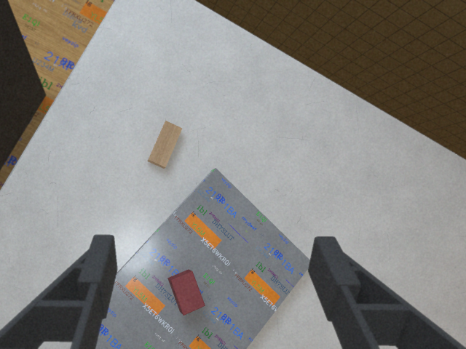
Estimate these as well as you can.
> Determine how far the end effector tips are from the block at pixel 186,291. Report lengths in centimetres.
28.4 centimeters
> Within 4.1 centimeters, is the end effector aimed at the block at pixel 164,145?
No
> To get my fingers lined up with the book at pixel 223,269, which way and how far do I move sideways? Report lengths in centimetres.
Right by 3.4 centimeters
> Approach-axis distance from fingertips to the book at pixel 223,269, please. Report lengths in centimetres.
22.9 centimeters
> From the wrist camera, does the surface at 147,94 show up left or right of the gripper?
Left
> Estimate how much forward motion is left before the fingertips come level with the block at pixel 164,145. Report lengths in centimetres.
30.4 centimeters
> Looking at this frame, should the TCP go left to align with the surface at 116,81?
Yes
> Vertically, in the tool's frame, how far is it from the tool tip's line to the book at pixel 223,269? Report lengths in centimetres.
Down by 21.3 centimeters
